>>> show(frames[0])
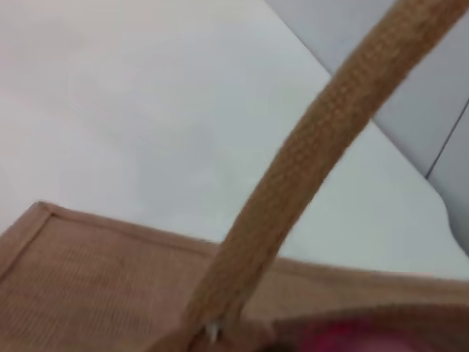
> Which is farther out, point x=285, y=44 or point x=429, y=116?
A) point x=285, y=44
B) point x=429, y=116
A)
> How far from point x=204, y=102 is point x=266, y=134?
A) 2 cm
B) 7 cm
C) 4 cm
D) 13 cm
B)
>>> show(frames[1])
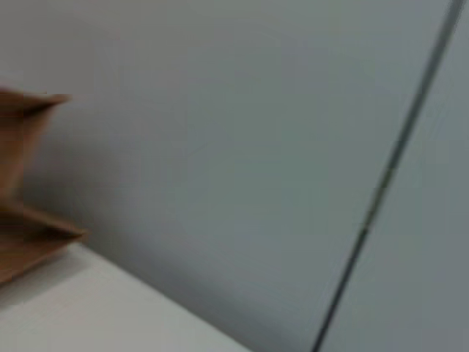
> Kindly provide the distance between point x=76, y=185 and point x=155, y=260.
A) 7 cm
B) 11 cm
B)
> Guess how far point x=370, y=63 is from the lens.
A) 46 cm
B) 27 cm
B)
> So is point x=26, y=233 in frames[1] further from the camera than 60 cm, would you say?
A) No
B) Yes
A)
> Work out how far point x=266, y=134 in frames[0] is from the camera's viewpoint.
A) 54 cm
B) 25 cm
A)
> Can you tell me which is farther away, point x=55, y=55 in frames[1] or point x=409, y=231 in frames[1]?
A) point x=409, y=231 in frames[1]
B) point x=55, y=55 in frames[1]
B)
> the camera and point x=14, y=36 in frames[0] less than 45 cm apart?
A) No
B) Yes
A)
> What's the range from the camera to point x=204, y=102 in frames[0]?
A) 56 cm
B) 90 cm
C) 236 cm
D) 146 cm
A)
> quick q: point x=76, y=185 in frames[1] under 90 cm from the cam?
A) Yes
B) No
A)
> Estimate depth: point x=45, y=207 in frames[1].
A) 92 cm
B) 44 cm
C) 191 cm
B)
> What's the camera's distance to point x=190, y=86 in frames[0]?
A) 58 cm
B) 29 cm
A)
